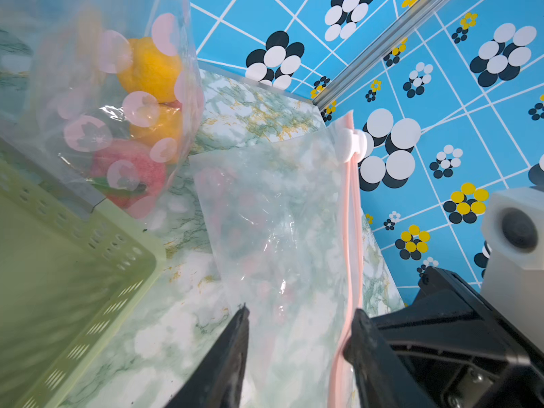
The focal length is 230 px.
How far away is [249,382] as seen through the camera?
291 mm

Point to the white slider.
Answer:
[351, 144]

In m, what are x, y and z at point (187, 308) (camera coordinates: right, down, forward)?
(-0.094, 0.111, 0.279)

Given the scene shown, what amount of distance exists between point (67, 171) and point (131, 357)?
0.166m

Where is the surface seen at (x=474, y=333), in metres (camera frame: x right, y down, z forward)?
(0.110, 0.066, 0.116)

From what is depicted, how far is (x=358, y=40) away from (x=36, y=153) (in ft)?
2.157

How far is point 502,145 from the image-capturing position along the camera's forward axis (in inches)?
17.81

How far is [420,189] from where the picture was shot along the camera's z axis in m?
0.583

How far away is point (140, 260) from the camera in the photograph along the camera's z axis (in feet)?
0.711

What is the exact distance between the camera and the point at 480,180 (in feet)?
1.602

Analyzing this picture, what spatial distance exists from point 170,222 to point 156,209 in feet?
0.069

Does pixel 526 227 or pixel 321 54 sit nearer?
pixel 526 227

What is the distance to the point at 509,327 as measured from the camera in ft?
0.394

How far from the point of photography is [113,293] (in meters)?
0.243

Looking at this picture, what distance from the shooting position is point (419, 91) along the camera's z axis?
1.812 feet

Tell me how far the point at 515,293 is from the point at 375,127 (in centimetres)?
61.4

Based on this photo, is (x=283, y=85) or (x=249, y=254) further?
(x=283, y=85)

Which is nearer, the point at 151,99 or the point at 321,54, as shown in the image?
the point at 151,99
